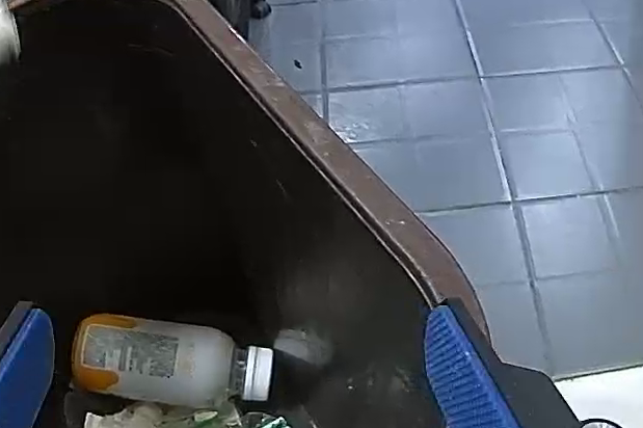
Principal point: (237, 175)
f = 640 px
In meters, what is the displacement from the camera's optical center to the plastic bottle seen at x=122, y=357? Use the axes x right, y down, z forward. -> (-0.086, 0.145, 0.428)
